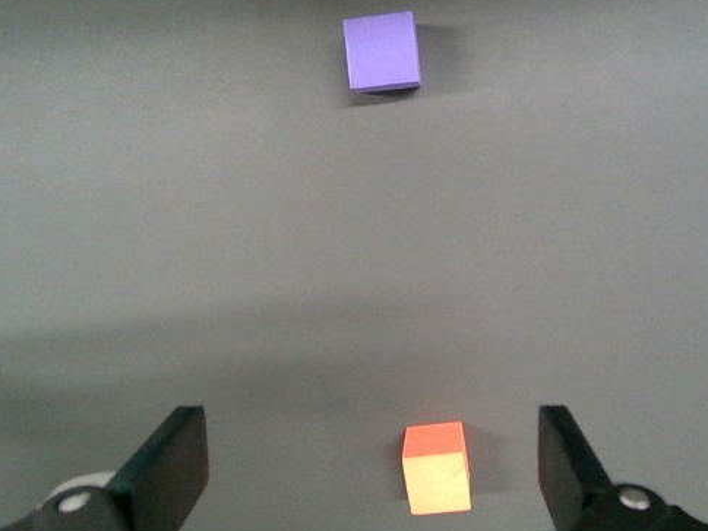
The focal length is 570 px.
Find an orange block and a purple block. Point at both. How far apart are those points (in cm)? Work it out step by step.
Orange block: at (435, 465), depth ≈ 55.1 cm
Purple block: at (383, 62), depth ≈ 50.2 cm
Difference across the image ≈ 38.3 cm
Depth difference = 55.1 − 50.2 = 4.9 cm
Straight-line distance = √(difference across the image² + depth difference²) = √(38.3² + 4.9²) = 38.6 cm
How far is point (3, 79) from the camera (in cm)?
59.2
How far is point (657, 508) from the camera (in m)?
0.100
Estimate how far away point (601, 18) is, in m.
0.530
